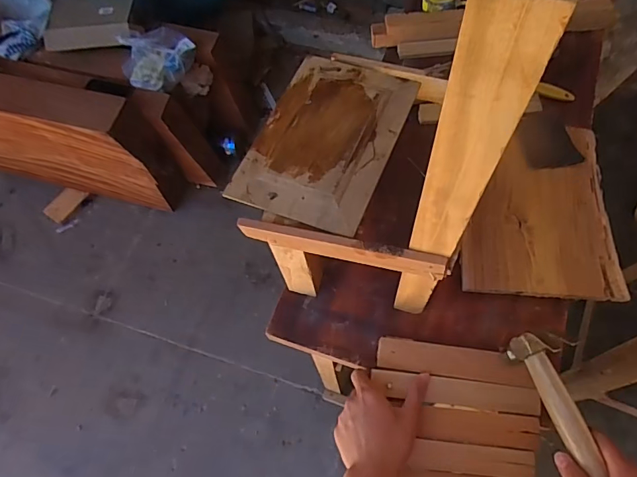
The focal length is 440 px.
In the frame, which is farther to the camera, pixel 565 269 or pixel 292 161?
pixel 565 269

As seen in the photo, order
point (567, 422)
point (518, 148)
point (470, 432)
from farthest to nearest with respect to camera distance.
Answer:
point (518, 148)
point (470, 432)
point (567, 422)

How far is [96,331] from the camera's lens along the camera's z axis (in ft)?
5.088

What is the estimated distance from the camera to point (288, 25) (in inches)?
80.07

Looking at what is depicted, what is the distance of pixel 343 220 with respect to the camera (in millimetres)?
447

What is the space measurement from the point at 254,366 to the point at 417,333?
0.937 metres

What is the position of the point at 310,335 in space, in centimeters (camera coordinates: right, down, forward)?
(-1.0, 13.6, 62.6)

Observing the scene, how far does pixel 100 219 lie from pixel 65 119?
41.7 centimetres

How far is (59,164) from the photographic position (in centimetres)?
163.0

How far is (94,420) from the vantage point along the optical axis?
1444 mm

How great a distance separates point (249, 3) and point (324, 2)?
1.133 ft

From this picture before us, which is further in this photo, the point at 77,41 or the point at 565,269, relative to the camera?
the point at 77,41

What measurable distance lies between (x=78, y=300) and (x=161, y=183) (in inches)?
19.80

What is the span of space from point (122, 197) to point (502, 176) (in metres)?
1.443

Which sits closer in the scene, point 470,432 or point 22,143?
point 470,432

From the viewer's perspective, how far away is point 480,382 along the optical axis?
0.548 metres

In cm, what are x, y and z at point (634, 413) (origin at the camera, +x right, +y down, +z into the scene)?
(74.1, 41.1, 98.4)

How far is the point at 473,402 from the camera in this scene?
1.782 feet

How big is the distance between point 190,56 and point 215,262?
703 mm

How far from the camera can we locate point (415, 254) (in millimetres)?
416

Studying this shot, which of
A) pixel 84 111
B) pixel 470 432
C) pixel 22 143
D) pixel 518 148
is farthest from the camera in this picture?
pixel 22 143

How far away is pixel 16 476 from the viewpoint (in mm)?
1404

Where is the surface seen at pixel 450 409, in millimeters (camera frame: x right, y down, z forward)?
(165, 214, 543)
